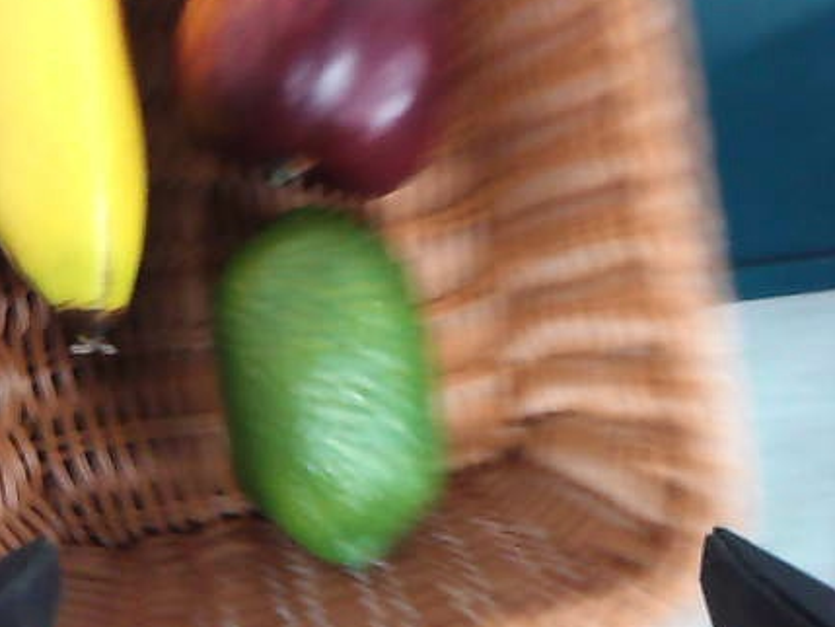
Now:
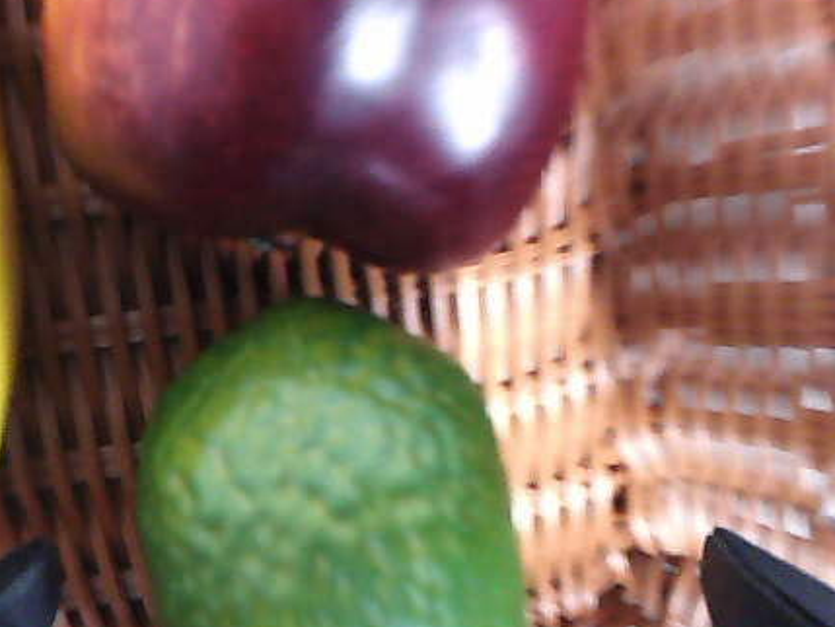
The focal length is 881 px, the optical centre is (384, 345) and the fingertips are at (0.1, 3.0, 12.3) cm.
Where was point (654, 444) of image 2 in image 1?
[535, 336]
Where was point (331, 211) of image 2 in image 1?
[318, 147]
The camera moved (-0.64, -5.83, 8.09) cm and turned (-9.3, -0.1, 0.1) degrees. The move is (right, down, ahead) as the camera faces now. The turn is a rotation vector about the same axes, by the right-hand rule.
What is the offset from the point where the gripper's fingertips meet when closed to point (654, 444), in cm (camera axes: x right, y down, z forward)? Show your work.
Match in image 1: (535, 336)
Lens distortion: small
Corrected for the turn = (535, 336) rotated by (9.3, 0.1, -0.1) degrees = (539, 191)
Shift in y = 191 - 444 = -253 px
Pixels from centre = 191 - 345 = -154 px
Depth = (focal length * move down - pixels from centre * move ahead) / shift = (881 * (-5.83) - (-154) * 8.09) / (-253) = (-5136.23 - (-1245.86)) / (-253) = -3890.37 / (-253) = 15.4 cm
Right of the camera = (x - centre x) * depth / focal length = (654 - 384) * 15.4 / 881 = 4.7 cm
Down from the camera = (y - centre y) * depth / focal length = (444 - 345) * 15.4 / 881 = 1.7 cm
Offset = (right, down, depth) - fingertips = (4.7, 1.7, 15.4) - (0.1, 3.0, 12.3) = (4.6, -1.3, 3.1) cm
Is that point where the fingertips would close? no
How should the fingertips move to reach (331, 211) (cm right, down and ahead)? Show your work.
Match in image 1: (318, 147)
Lens distortion: small
Corrected for the turn = (318, 147) rotated by (9.3, 0.1, -0.1) degrees = (316, -10)
Shift in y = -10 - 211 = -221 px
Pixels from centre = -10 - 345 = -355 px
Depth = (focal length * move down - pixels from centre * move ahead) / shift = (881 * (-5.83) - (-355) * 8.09) / (-221) = (-5136.23 - (-2871.95)) / (-221) = -2264.28 / (-221) = 10.2 cm
Right of the camera = (x - centre x) * depth / focal length = (331 - 384) * 10.2 / 881 = -0.6 cm
Down from the camera = (y - centre y) * depth / focal length = (211 - 345) * 10.2 / 881 = -1.6 cm
Offset = (right, down, depth) - fingertips = (-0.6, -1.6, 10.2) - (0.1, 3.0, 12.3) = (-0.7, -4.6, -2.1) cm
Is that point where the fingertips would close? no
